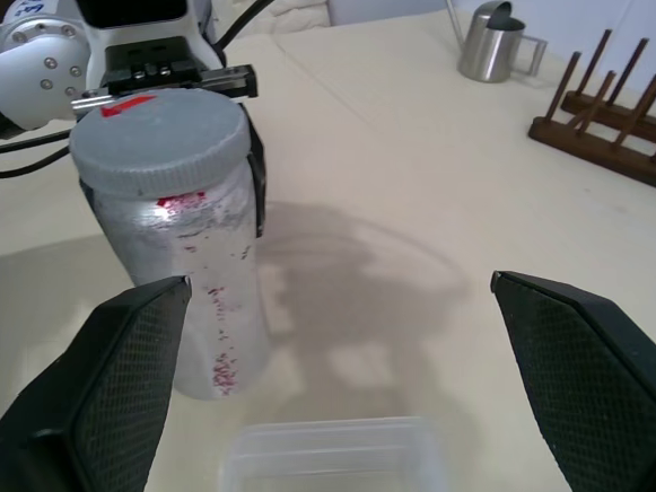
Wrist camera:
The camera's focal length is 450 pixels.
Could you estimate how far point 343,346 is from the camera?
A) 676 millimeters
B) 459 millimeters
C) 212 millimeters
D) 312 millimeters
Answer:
D)
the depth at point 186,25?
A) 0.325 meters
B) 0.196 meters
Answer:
B)
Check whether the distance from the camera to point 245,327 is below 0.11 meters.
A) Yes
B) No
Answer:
B)
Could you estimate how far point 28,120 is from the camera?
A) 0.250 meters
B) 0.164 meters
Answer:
A)
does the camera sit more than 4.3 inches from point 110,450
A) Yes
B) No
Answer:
B)
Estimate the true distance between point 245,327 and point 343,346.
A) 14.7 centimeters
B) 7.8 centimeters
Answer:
A)
